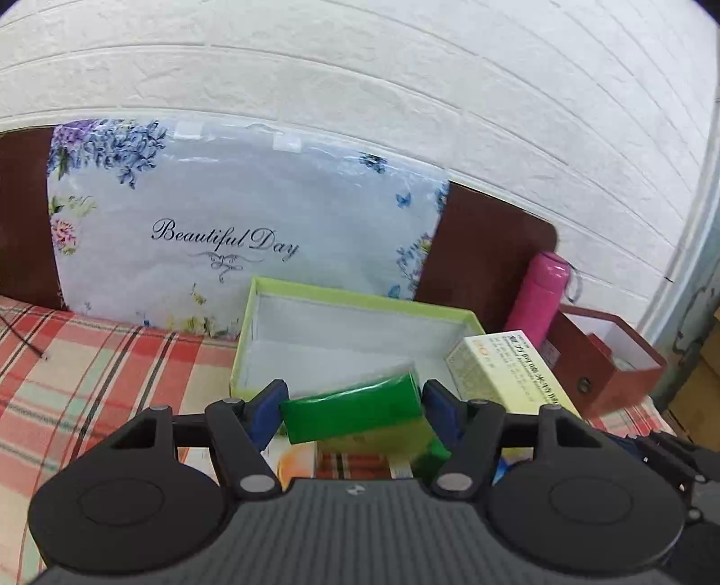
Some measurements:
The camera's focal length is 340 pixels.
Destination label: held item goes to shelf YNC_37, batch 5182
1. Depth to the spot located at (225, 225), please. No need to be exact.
34 cm.
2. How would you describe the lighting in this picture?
Bright and fairly even
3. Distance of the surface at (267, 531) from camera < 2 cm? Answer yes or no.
No.
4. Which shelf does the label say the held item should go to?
The held item should go to shelf YNC_37.
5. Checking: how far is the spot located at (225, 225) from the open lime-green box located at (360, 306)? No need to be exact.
18 cm.
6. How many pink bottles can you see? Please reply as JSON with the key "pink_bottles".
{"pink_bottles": 1}
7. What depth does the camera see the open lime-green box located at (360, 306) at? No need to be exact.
40 cm.
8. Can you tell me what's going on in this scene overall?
A black gripper with blue pads is holding a green object above a table covered with a checked cloth. Behind it are an open container with a lime-green rim, a pale carton, a pink bottle and a brown box. A floral sheet with writing on it hangs in front of a white-painted block wall.
